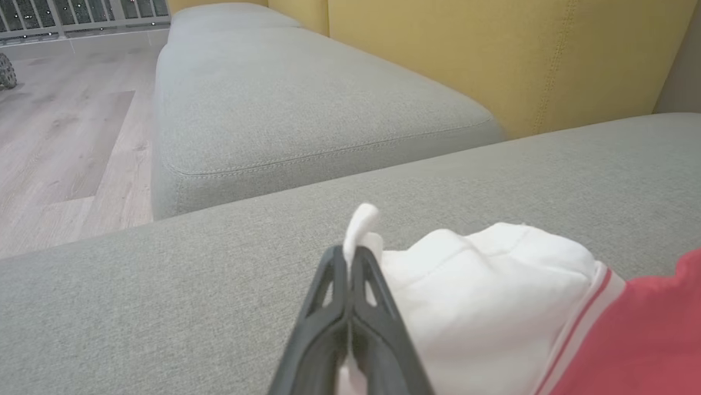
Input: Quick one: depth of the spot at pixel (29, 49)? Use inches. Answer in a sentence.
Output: The camera is separated from the spot at pixel (29, 49) by 116.6 in.
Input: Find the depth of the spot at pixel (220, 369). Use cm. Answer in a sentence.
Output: The spot at pixel (220, 369) has a depth from the camera of 18.8 cm.
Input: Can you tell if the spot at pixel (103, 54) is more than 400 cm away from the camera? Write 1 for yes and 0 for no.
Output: 0
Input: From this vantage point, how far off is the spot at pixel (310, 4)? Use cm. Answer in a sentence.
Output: From where the picture was taken, the spot at pixel (310, 4) is about 157.6 cm away.
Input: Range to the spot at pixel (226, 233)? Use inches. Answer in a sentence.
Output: The spot at pixel (226, 233) has a depth from the camera of 11.7 in.
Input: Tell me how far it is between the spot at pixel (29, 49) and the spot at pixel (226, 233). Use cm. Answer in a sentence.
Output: A string stretched from the spot at pixel (29, 49) to the spot at pixel (226, 233) would measure 388.9 cm.
